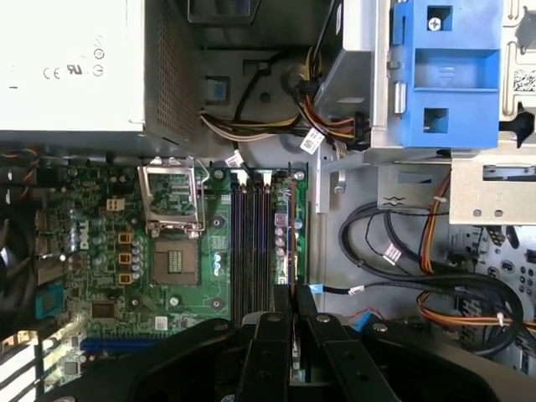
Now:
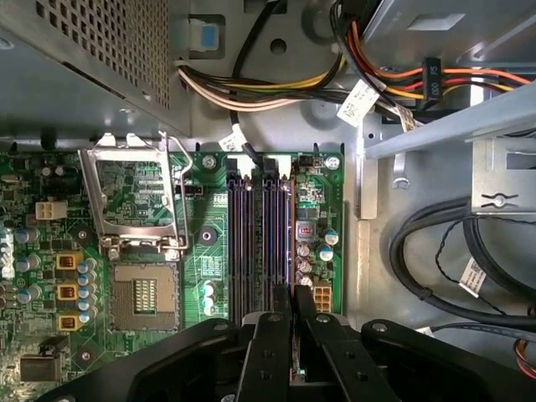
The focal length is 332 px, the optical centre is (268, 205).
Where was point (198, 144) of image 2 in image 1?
[211, 162]
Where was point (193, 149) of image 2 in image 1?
[208, 165]
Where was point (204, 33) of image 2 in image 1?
[216, 89]
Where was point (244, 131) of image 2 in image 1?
[242, 153]
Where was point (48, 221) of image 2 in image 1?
[112, 212]
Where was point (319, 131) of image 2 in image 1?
[292, 153]
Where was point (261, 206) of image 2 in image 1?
[252, 203]
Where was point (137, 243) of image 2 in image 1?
[171, 226]
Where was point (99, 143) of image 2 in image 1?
[151, 163]
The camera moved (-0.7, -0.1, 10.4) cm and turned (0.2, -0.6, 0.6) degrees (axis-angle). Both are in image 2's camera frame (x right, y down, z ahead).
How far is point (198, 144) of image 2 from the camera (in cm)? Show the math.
In image 1: (211, 162)
Lens distortion: small
Corrected for the turn = (211, 162) rotated by (-0.2, 0.6, -0.6) degrees = (214, 164)
Shift in y = 164 − 144 = 20 px
Pixels from centre = 164 − 205 = -41 px
Depth = (focal length × move down − pixels from centre × move ahead) / shift = (332 × (-0.1) − (-41) × 10.4) / 20 = (-33.2 − (-426.4)) / 20 = 393.2 / 20 = 19.7 cm
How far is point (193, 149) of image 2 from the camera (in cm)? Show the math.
In image 1: (208, 165)
Lens distortion: small
Corrected for the turn = (208, 165) rotated by (-0.2, 0.6, -0.6) degrees = (211, 167)
Shift in x = 211 − 193 = 18 px
Pixels from centre = 211 − 268 = -57 px
Depth = (focal length × move right − pixels from centre × move ahead) / shift = (332 × (-0.7) − (-57) × 10.4) / 18 = (-232.4 − (-592.8)) / 18 = 360.4 / 18 = 20.0 cm
